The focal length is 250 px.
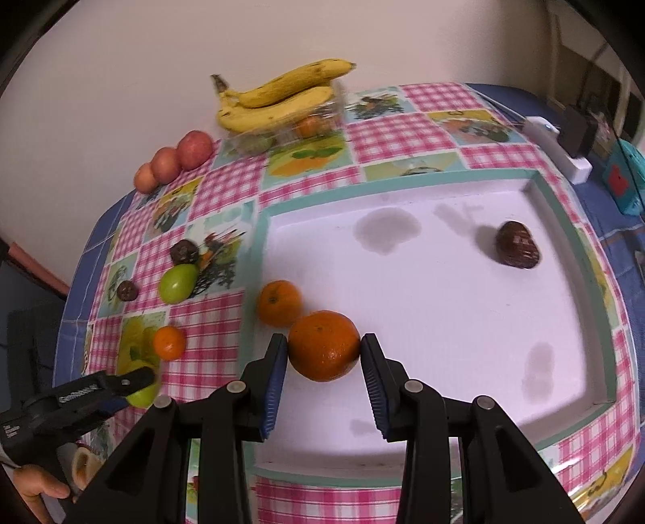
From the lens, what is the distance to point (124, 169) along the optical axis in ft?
1.488

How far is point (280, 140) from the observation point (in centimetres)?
31.5

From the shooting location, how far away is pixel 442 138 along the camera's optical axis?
0.240m

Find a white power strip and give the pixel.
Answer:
(560, 149)

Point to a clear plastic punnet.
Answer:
(258,139)

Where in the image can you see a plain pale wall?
[121, 61]

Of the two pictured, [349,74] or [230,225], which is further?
[349,74]

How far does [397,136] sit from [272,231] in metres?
0.195

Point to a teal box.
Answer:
(623, 181)

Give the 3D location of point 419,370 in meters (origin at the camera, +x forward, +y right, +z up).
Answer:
(0.154, 0.068, -0.065)

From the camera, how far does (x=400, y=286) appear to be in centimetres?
18.6

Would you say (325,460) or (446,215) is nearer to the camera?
(325,460)

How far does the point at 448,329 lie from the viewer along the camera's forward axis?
16.0cm

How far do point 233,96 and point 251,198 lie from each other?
0.183 m

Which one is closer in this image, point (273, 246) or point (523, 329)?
point (523, 329)

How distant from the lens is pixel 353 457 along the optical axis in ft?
0.456

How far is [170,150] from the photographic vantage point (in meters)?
0.383

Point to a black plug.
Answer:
(581, 131)

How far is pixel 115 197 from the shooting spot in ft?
1.704

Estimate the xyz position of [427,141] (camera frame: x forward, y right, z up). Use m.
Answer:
(0.244, 0.126, 0.161)

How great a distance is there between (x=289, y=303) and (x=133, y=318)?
0.261 metres

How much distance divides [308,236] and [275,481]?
220 millimetres
